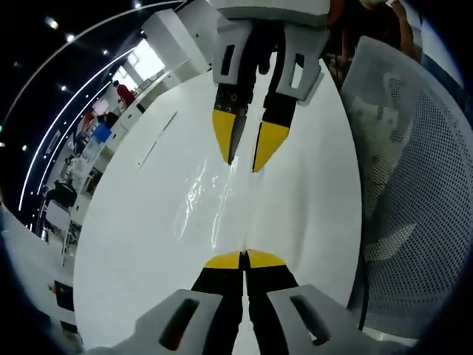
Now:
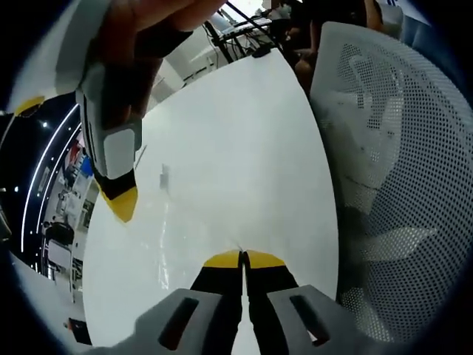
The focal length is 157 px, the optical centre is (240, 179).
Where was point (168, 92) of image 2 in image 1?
[192, 73]
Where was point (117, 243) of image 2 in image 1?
[129, 199]
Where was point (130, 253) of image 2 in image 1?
[145, 208]
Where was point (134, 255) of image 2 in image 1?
[150, 209]
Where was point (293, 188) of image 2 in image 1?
[323, 159]
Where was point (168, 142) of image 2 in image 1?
[202, 112]
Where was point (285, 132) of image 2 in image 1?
[318, 119]
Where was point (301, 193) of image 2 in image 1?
[329, 164]
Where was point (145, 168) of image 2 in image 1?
[173, 132]
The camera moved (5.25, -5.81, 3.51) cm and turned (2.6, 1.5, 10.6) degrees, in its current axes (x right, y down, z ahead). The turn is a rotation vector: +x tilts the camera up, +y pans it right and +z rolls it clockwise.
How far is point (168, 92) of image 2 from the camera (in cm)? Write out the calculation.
Same point in image 1: (192, 73)
Lens distortion: too large to triangulate
Estimated depth ≈ 309.2 cm
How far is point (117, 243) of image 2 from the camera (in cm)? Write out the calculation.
Same point in image 1: (129, 199)
Lens distortion: too large to triangulate
Estimated depth ≈ 35.1 cm
